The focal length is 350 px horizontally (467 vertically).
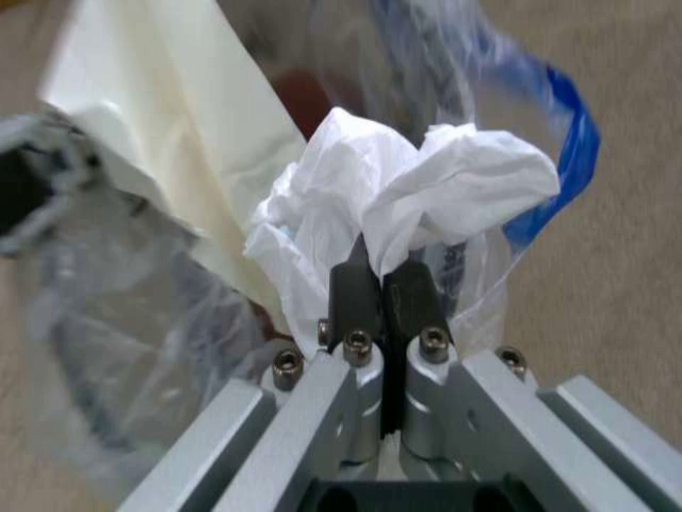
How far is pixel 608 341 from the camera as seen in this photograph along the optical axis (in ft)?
1.63

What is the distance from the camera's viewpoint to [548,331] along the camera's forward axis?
20.34 inches

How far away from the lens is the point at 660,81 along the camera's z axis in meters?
0.61

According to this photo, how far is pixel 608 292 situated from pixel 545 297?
0.09 meters

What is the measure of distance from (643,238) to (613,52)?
0.30 meters

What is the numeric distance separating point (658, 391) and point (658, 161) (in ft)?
0.95

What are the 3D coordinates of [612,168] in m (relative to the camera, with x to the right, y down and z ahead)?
(0.462, -0.110, 0.578)

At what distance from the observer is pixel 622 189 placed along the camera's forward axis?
56.3 centimetres

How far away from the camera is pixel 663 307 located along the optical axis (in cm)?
49.6

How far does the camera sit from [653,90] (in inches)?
23.98

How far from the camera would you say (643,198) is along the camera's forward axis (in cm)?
55.1

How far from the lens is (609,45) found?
65.7 cm

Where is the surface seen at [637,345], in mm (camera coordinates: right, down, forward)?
(426, 98, 487)

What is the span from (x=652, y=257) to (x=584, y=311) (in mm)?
125

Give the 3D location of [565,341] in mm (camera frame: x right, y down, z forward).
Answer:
(335, 97, 507)

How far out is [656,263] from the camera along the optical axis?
517 millimetres

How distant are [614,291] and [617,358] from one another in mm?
78
